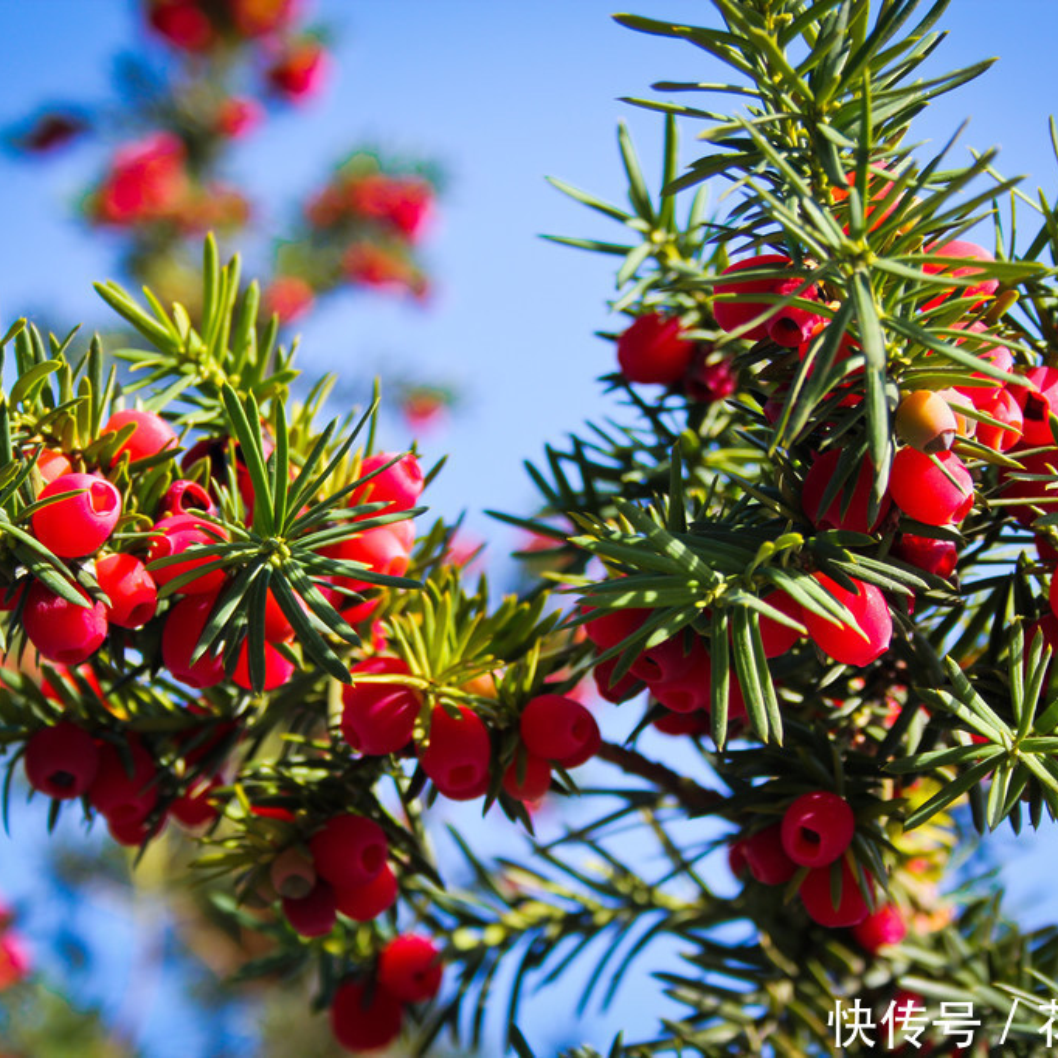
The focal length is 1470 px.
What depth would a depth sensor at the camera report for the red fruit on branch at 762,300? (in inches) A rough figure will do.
~7 inches
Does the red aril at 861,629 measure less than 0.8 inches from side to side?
yes
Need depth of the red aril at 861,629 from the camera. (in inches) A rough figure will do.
~6 inches
